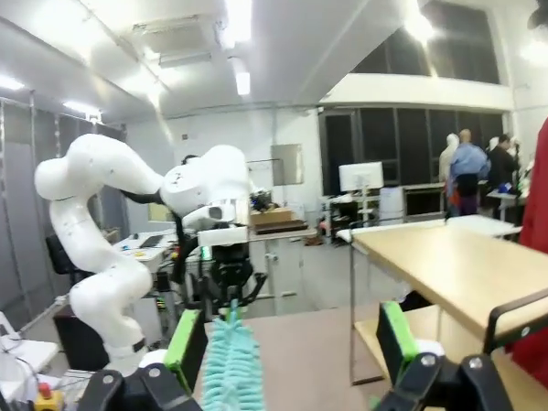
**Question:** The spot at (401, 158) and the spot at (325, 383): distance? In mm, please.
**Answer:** 7166 millimeters

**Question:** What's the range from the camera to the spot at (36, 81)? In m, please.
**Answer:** 2.775 meters

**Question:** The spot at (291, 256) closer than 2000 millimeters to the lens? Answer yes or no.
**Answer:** no

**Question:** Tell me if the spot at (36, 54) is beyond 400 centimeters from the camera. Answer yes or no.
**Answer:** no

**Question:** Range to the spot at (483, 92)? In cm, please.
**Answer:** 584.3 centimeters

